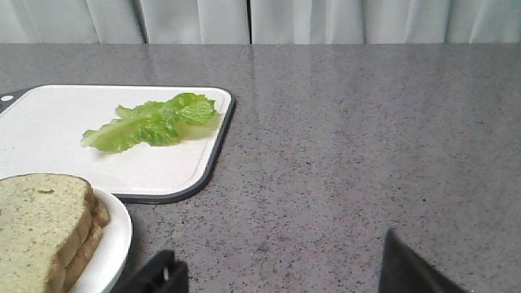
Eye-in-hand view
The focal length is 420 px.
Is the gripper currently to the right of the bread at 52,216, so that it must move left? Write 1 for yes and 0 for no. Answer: 1
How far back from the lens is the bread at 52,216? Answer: From the lens, the bread at 52,216 is about 349 mm away.
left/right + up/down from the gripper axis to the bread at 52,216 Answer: The sideways and vertical offset from the gripper's axis to the bread at 52,216 is 184 mm to the left and 94 mm down.
